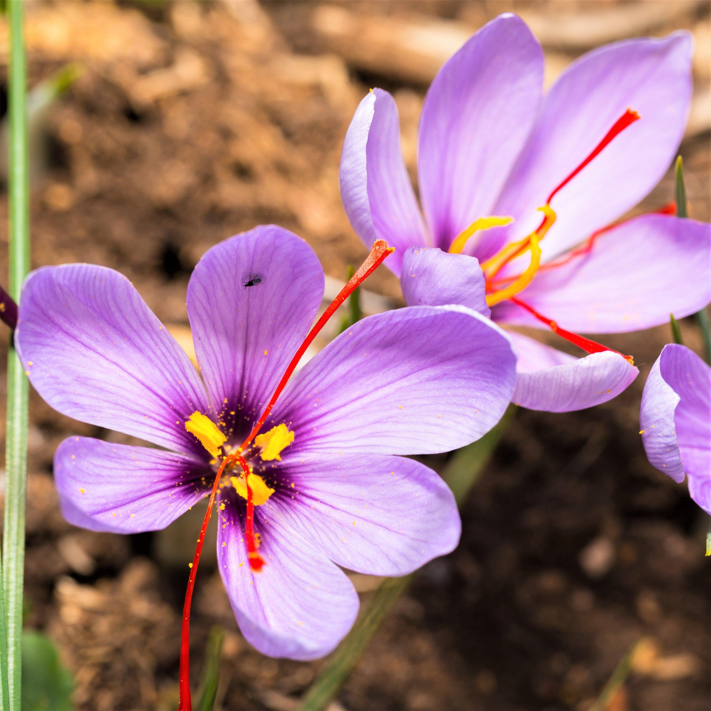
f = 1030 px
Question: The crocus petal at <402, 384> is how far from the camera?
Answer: In this image, the depth of the crocus petal at <402, 384> is roughly 14.9 centimeters.

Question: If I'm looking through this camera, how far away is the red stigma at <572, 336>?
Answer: The red stigma at <572, 336> is at a depth of 16.3 centimeters.

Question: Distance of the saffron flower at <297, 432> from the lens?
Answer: In camera coordinates, the saffron flower at <297, 432> has a depth of 15.9 centimeters.

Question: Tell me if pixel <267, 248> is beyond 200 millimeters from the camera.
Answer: No.

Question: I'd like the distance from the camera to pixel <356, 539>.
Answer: The estimated depth of pixel <356, 539> from the camera is 14.8 centimeters.

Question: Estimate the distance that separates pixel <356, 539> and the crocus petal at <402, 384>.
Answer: A string stretched from pixel <356, 539> to the crocus petal at <402, 384> would measure 2.3 centimeters.

